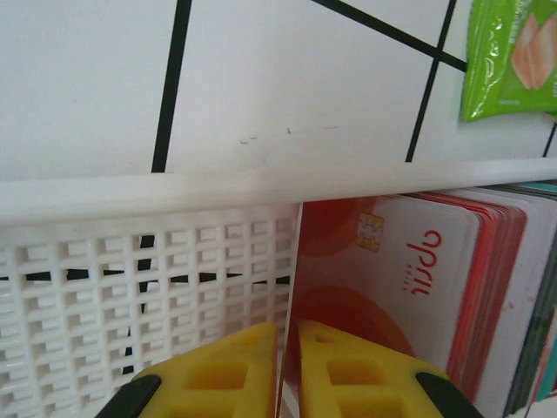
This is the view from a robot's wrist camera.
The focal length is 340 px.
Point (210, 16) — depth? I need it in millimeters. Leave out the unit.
99

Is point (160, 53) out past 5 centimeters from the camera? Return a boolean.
true

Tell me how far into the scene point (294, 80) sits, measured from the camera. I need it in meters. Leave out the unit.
0.115

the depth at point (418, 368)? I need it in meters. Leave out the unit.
0.064

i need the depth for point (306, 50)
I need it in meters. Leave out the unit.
0.115

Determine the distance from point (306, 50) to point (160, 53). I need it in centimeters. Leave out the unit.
4.7

